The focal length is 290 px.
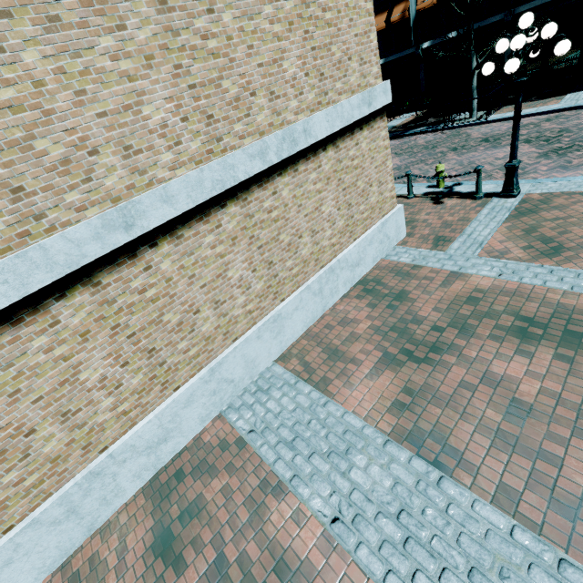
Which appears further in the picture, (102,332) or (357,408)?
(357,408)

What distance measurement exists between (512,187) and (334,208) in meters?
5.11

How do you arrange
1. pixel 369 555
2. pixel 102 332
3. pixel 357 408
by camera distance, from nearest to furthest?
pixel 369 555 → pixel 102 332 → pixel 357 408

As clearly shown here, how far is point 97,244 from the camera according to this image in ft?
10.8

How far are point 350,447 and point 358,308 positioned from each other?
284cm

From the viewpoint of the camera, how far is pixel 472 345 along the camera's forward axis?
4.50 meters

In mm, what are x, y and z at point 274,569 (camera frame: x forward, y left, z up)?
(3111, 180, -2970)

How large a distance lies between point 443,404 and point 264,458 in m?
2.56

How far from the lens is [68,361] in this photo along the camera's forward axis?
11.3 feet

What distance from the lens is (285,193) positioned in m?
4.97

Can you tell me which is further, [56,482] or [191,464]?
[191,464]

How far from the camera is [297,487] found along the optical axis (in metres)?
3.65

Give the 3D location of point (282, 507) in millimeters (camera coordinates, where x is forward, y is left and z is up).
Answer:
(3541, 105, -2628)

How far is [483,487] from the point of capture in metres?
3.11

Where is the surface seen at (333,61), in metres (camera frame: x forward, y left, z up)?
(4.99, -0.72, 3.94)

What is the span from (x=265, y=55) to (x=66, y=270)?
3901 mm

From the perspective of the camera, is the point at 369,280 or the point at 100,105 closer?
the point at 100,105

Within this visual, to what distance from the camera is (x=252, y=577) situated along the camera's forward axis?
3113mm

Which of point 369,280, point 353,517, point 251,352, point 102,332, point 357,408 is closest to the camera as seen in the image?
point 353,517

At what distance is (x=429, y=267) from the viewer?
6.36m

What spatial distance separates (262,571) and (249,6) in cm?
682

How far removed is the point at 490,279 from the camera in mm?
5504

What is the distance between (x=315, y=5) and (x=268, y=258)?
396 centimetres
